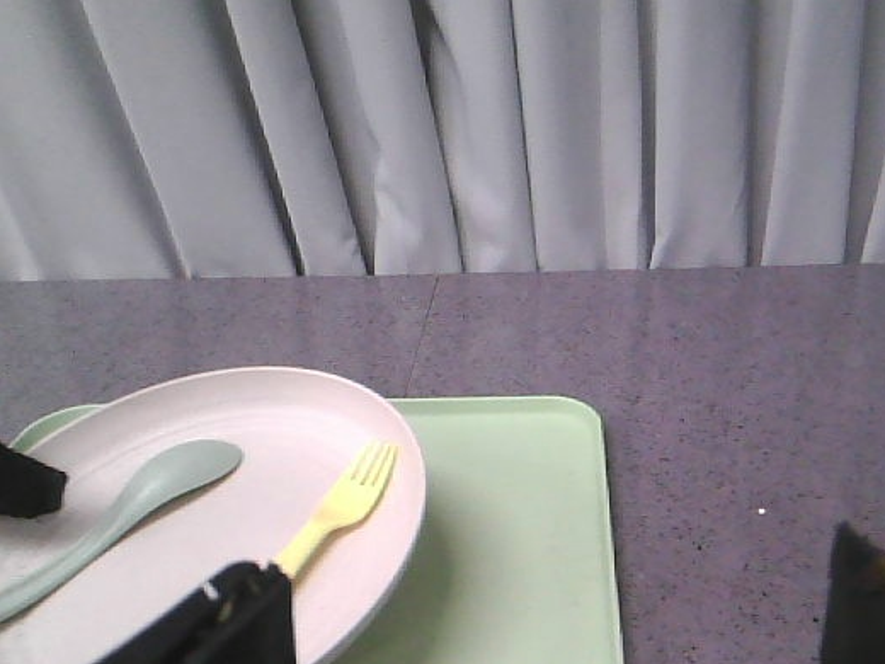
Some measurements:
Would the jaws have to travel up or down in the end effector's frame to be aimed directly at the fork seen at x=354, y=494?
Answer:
down
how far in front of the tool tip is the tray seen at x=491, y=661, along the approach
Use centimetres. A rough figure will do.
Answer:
23
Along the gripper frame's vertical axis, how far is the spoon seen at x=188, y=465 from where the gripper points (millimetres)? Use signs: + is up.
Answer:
-149
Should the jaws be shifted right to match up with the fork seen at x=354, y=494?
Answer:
No
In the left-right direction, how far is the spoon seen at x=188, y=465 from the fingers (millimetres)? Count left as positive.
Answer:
+212
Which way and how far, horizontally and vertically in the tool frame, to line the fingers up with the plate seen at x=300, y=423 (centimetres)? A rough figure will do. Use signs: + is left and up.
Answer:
+15, -14
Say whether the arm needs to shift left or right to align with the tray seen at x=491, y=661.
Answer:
left
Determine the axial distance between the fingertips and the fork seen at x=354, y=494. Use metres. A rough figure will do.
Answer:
0.31
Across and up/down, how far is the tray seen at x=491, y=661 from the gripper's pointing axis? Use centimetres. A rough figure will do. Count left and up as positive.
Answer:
+3, -19
